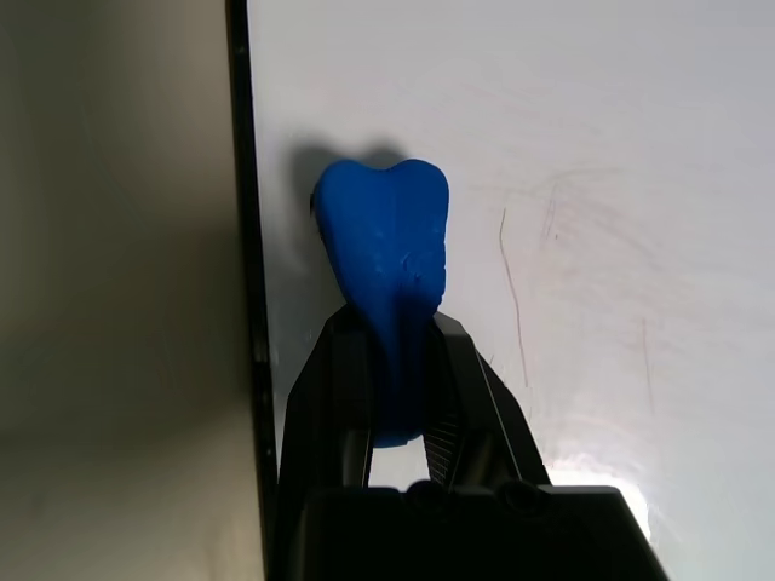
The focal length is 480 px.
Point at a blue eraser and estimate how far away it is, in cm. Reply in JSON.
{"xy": [380, 217], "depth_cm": 12.0}
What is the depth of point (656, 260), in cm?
16.0
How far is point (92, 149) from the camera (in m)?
0.135
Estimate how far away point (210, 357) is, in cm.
14.3
